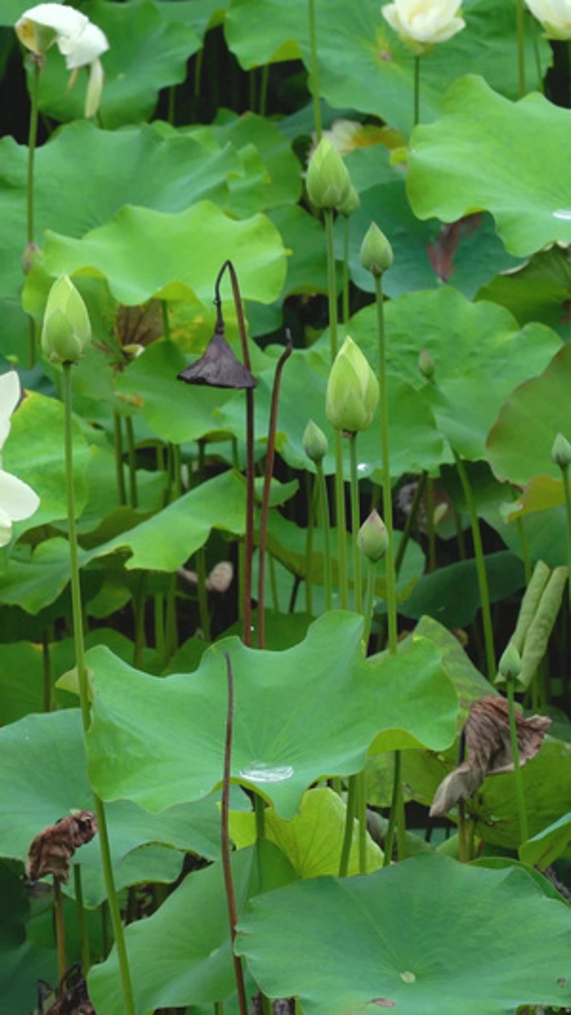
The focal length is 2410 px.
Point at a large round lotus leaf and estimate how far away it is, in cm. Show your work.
Location: (263, 718)
Endpoints: (92, 741), (453, 692)
Apparent size = sqrt((453 - 92)^2 + (741 - 692)^2) = 364 px
Real size ≈ 43.1 cm
Depth = focal length * real size / apparent size = 2410 * 43.1 / 364 = 285.4 cm
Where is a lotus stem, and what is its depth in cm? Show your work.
Location: (86, 694)
Endpoints: (63, 368), (126, 1014)
Apparent size = sqrt((126 - 63)^2 + (1014 - 368)^2) = 649 px
Real size ≈ 74.8 cm
Depth = focal length * real size / apparent size = 2410 * 74.8 / 649 = 277.8 cm
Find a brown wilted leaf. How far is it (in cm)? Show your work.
Location: (488, 749)
Endpoints: (431, 815), (520, 716)
Apparent size = sqrt((520 - 431)^2 + (815 - 716)^2) = 133 px
Real size ≈ 17.1 cm
Depth = focal length * real size / apparent size = 2410 * 17.1 / 133 = 309.9 cm
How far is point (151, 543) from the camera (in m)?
3.700
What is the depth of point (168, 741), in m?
2.818
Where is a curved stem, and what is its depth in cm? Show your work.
Location: (265, 501)
Endpoints: (257, 642), (288, 338)
Apparent size = sqrt((288 - 257)^2 + (642 - 338)^2) = 306 px
Real size ≈ 38.4 cm
Depth = focal length * real size / apparent size = 2410 * 38.4 / 306 = 302.4 cm
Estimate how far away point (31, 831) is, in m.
2.985
